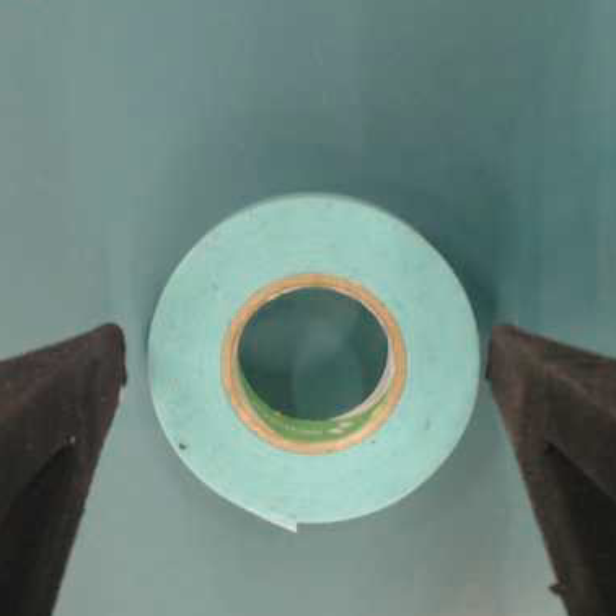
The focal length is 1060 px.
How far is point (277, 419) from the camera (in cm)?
17.8
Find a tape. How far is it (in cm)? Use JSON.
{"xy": [289, 470], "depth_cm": 17.3}
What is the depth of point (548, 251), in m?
0.176
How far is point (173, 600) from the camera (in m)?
0.190
